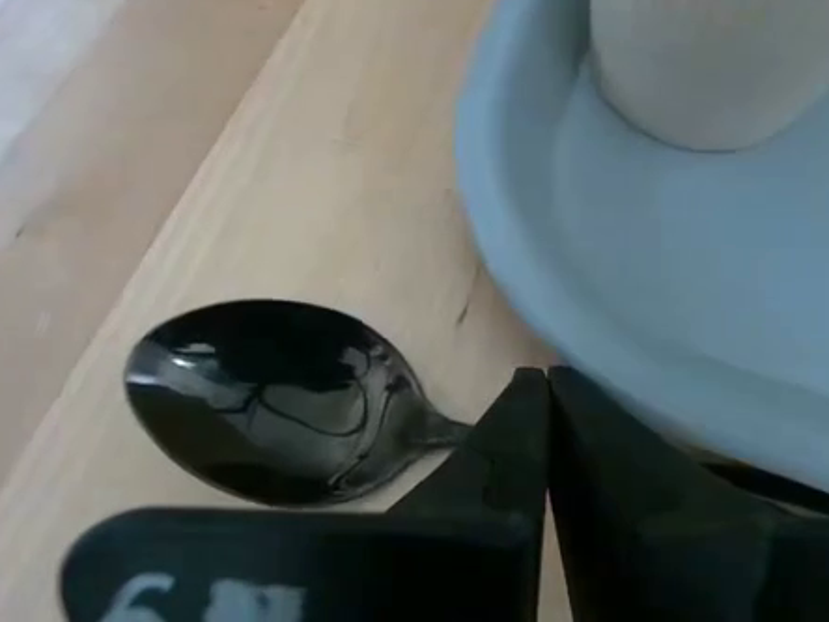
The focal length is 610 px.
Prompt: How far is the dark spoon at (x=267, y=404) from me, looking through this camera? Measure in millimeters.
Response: 112 mm

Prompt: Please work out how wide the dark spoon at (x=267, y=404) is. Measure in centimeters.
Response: 4.8 cm

